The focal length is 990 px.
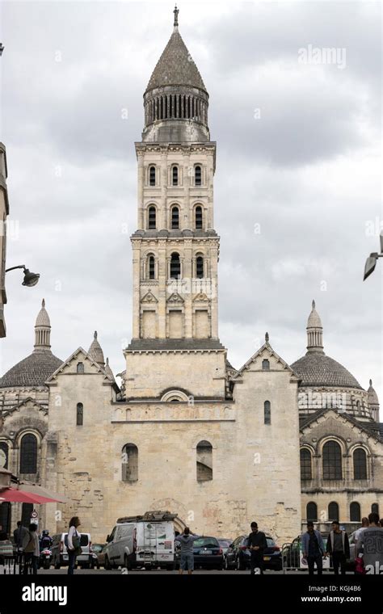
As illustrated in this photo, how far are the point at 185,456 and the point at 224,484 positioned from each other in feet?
9.61

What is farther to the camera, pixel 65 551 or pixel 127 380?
pixel 127 380

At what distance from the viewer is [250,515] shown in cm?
5956

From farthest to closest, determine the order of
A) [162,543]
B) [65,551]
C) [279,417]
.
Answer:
1. [279,417]
2. [65,551]
3. [162,543]

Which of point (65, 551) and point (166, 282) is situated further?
point (166, 282)

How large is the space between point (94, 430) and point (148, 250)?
1251cm

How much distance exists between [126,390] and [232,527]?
1082cm

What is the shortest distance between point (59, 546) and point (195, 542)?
7.45m

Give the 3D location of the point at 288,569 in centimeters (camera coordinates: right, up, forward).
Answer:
(361, -973, 3662)

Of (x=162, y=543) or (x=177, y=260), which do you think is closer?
(x=162, y=543)

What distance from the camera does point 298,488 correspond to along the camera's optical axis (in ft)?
198

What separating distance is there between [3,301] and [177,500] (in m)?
36.0

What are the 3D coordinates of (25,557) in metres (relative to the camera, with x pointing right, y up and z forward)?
(-4.03, -6.08, 23.98)

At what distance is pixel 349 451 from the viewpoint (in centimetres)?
7144

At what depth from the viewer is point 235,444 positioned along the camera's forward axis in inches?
2389

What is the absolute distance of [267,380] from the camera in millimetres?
61938

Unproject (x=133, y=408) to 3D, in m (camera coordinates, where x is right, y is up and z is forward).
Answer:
(-3.59, -6.30, 61.31)

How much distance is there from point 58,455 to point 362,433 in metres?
23.4

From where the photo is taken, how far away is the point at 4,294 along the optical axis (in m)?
26.2

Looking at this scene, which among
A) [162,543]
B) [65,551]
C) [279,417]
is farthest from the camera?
[279,417]

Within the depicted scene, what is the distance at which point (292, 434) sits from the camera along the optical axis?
61.1 metres

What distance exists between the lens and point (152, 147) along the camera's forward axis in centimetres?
6694

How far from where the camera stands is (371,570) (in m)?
17.8
